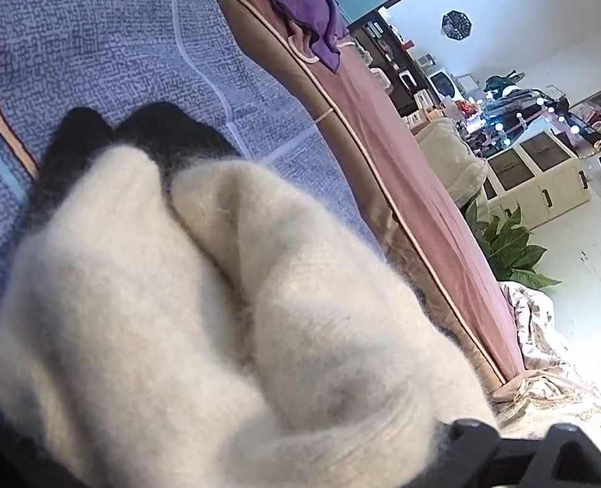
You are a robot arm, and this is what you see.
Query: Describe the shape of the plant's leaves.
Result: The leaves are long and taper to pointed tips.
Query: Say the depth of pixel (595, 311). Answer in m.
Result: Around 1.65 metres.
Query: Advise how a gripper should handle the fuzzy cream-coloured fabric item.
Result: Pinch a fold gently and avoid snagging the fibres.
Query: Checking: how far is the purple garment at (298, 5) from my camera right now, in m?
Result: Around 0.58 metres.
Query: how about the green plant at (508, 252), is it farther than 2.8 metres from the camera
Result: No.
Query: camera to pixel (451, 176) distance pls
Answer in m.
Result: Around 2.20 metres.
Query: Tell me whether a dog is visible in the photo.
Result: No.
